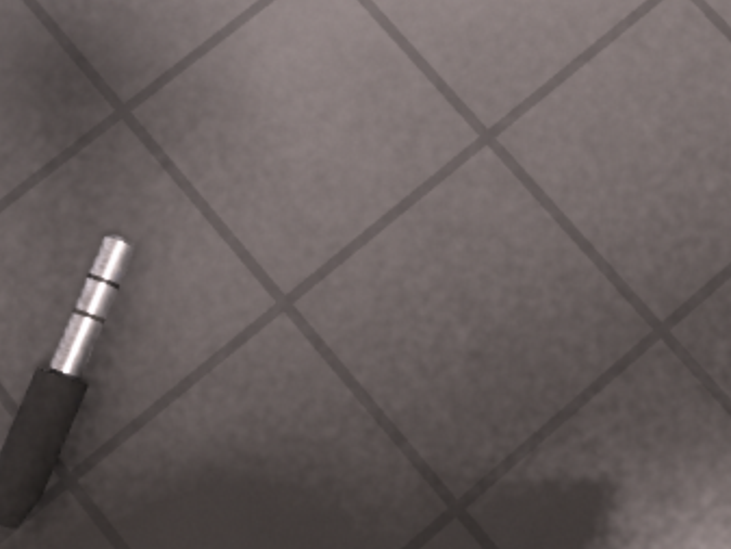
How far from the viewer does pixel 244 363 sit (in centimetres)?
22.4

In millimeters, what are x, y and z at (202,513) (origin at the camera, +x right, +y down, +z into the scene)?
(-32, 48, 218)

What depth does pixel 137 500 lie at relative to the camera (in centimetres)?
22.1

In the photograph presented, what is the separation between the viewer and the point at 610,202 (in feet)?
0.72

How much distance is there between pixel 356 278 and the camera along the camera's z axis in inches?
8.83

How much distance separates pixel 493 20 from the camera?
233 mm

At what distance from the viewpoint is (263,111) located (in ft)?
0.77

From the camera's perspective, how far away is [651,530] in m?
0.20

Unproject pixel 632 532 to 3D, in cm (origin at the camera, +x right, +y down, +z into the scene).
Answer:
(5.3, 5.1, 20.5)

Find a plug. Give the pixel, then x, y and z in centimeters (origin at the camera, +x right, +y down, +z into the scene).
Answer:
(55,396), at (-5.9, 2.4, 21.8)

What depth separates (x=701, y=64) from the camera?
0.22 m
